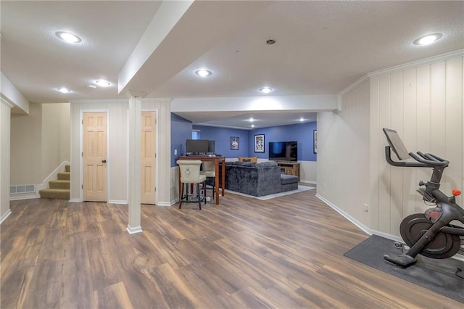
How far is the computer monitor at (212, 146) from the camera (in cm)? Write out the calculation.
Edges: (211, 140), (211, 153)
True size ≈ 34.9 cm
Size in pixels = 153 − 140 = 13 px
Focal length ≈ 200 px
Distance = focal length × true size ÷ size in pixels = 200 × 34.9 ÷ 13 = 536.9 cm
